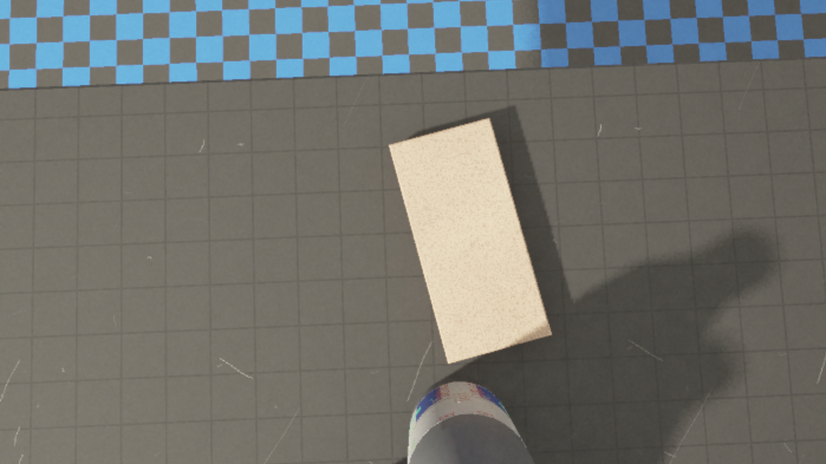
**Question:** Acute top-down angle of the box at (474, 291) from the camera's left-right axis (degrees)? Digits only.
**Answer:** 75

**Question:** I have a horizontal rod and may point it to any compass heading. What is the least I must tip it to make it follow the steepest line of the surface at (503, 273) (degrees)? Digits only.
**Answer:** 0

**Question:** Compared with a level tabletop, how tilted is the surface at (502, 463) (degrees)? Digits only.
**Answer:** 67

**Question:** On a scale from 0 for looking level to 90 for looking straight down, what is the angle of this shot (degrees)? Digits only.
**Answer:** 88

